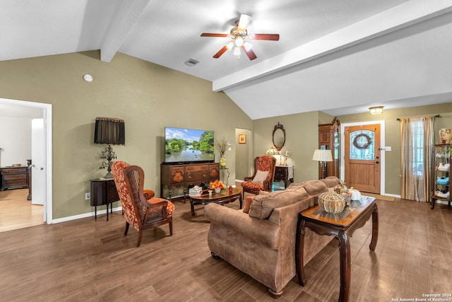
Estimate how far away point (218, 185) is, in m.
3.832
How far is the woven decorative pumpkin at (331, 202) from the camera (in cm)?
181.0
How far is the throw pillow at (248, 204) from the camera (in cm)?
209.8
